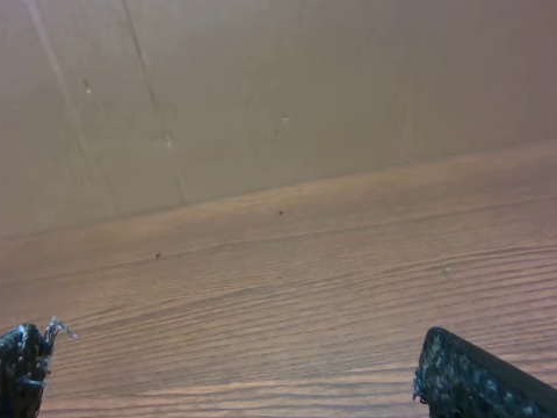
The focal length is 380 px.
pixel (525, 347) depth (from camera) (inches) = 12
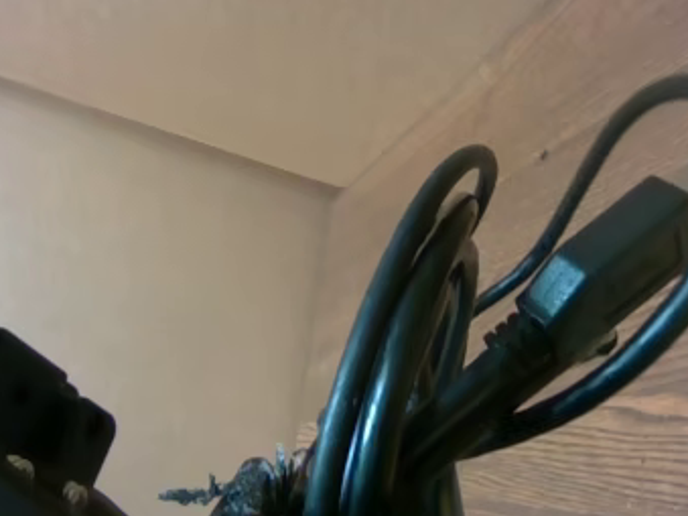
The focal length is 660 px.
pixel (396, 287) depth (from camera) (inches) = 4
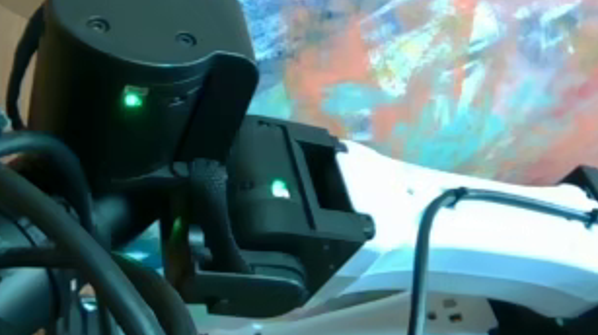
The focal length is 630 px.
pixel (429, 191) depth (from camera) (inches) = 13
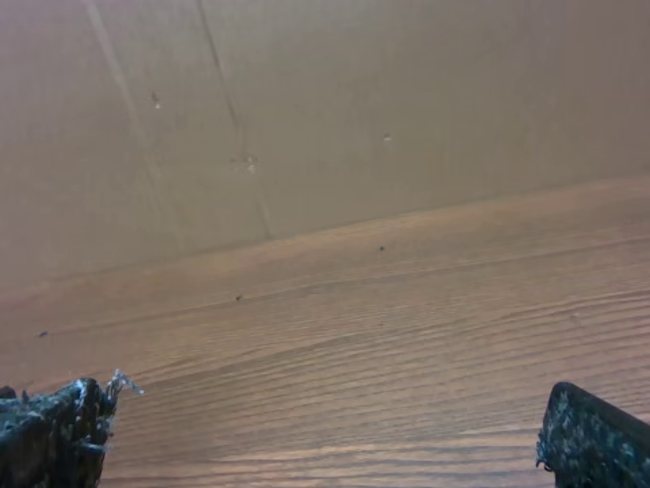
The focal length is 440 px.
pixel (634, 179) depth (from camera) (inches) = 22
